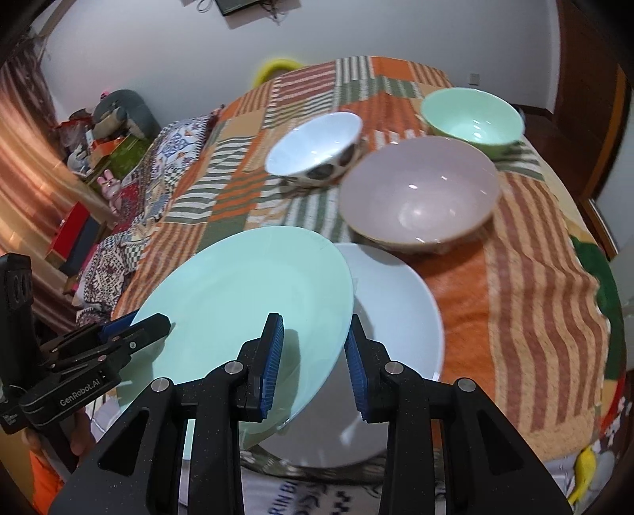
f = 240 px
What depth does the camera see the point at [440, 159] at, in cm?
21.0 centimetres
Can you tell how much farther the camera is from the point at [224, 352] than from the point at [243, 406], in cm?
7.6 centimetres
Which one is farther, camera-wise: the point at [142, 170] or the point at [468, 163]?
the point at [142, 170]
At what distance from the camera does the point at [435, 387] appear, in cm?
6.8 centimetres
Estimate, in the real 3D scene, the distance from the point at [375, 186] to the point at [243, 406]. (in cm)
23.3 centimetres
